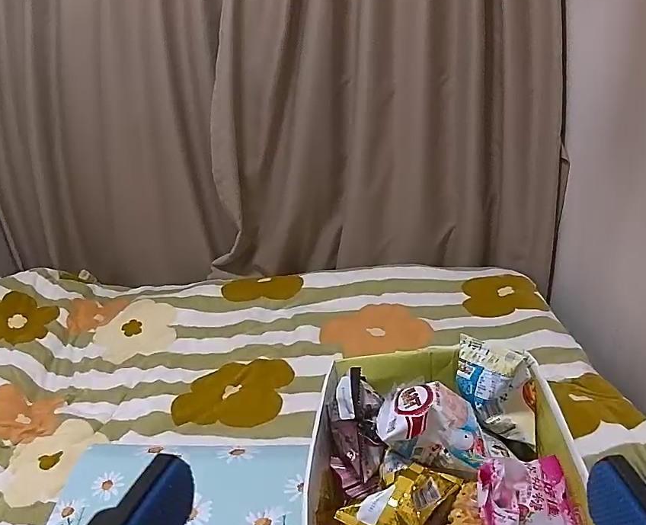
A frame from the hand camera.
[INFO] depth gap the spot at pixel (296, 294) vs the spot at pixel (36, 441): 0.53 meters.
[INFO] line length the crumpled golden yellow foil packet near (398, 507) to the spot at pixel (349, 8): 1.45 meters.
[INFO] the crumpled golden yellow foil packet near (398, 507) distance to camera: 0.36 meters.
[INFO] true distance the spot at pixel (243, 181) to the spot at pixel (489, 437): 1.23 meters.
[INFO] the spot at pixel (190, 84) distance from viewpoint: 1.45 meters.
